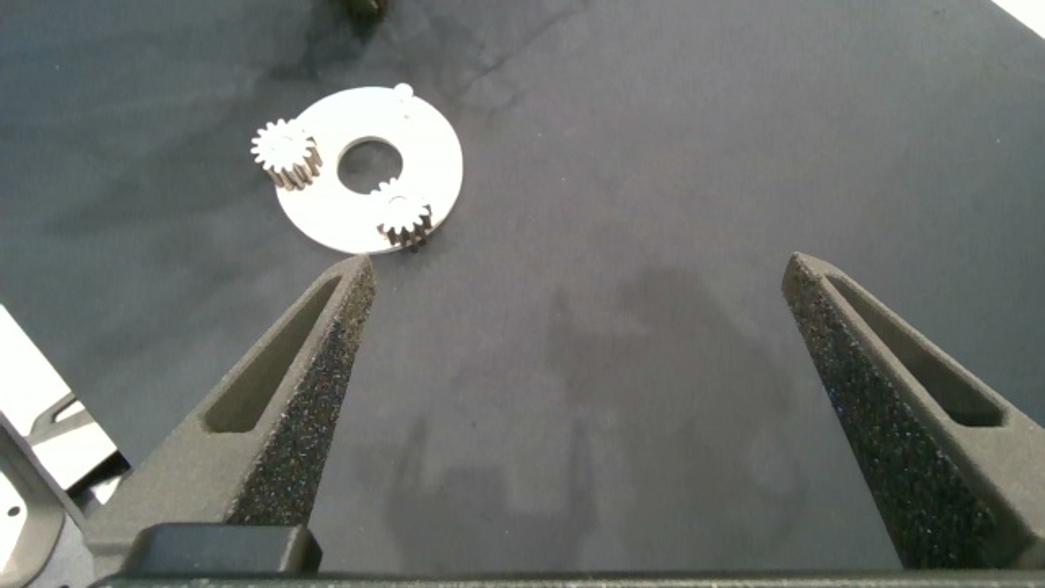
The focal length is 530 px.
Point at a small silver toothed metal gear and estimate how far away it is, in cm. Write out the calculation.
Pixel: (284, 146)
Endpoints: (265, 128), (311, 181)
Size in pixels = √((311 − 265)² + (181 − 128)²) = 70 px
Actual size ≈ 4.8 cm
Depth = focal length × actual size / size in pixels = 530 × 4.8 / 70 = 36.3 cm
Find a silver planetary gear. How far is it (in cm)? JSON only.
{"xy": [404, 226], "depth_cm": 35.9}
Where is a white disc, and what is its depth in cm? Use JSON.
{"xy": [361, 115], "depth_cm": 40.4}
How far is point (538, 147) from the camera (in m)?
0.420
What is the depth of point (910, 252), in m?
0.419
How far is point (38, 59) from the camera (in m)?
0.411
